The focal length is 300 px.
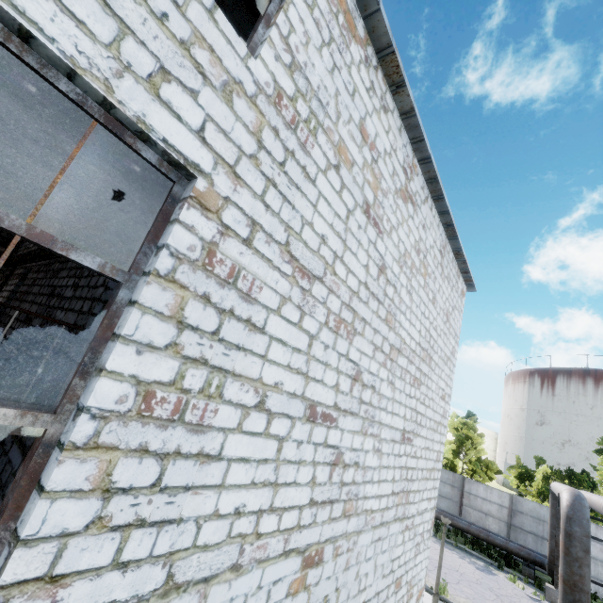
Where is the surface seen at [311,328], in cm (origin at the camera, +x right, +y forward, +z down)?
(13, 392, 35)

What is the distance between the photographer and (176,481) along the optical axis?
2.54 meters

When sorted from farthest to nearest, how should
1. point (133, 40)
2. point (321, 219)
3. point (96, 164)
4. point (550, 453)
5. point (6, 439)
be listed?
point (550, 453) → point (6, 439) → point (321, 219) → point (96, 164) → point (133, 40)

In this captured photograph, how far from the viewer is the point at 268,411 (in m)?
3.36

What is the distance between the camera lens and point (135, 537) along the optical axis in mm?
2295

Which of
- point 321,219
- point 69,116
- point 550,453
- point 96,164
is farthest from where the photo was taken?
point 550,453

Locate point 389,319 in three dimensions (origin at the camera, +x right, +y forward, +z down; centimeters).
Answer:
(171, 585, 36)

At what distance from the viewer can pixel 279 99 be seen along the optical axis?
3.30m

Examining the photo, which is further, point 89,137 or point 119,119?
point 89,137

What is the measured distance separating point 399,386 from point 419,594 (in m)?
6.38

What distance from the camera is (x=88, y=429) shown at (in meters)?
2.03

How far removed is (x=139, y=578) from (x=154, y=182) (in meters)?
3.45

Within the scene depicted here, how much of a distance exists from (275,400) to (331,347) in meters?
1.21

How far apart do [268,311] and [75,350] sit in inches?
146

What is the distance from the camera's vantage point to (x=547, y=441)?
69.9 meters

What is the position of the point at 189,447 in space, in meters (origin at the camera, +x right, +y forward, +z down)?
(-0.97, 2.62, 1.27)

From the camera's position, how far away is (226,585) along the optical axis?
2998 mm

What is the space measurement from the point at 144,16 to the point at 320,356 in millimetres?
3693

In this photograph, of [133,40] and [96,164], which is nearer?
[133,40]

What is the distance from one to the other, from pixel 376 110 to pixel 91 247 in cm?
634

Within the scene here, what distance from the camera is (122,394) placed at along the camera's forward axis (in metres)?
2.19

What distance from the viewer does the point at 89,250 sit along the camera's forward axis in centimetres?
664
